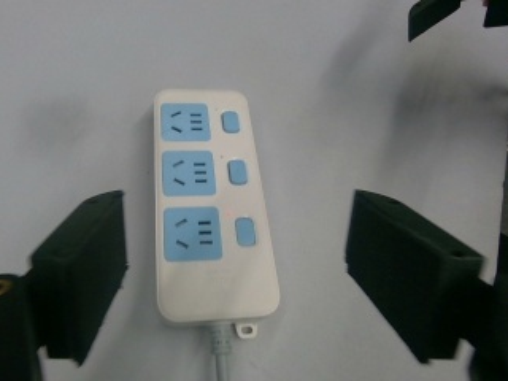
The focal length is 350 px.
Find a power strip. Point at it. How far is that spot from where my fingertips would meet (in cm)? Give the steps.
Where the fingertips would meet: at (235, 213), depth ≈ 11.4 cm
Power strip: at (216, 269), depth ≈ 20.1 cm
Ahead = object depth − fingertip depth = 20.1 − 11.4 = 8.7 cm
Right of the fingertips ≈ -0.4 cm
Down from the fingertips ≈ 3.8 cm
Total distance = √(ahead² + right² + down²) = √(8.7² + (-0.4)² + 3.8²) = 9.5 cm
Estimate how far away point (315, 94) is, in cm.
31.0
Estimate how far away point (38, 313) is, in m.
0.07
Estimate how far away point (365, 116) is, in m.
0.30
